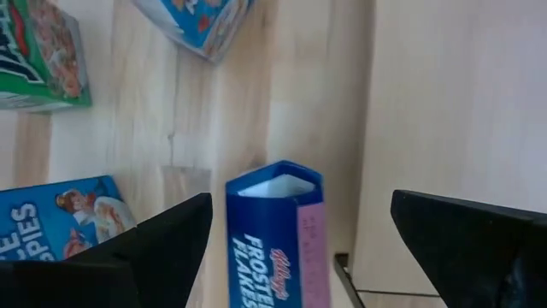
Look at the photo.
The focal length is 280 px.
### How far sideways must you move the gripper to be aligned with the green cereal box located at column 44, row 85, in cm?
left by 16.3 cm

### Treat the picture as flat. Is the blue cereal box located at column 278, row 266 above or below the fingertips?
below

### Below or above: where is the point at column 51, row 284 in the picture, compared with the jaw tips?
below

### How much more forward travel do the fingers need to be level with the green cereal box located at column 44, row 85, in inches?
3.5 in

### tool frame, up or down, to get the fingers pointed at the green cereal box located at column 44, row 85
up

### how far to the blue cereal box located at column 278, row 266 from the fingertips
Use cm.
2.5 cm

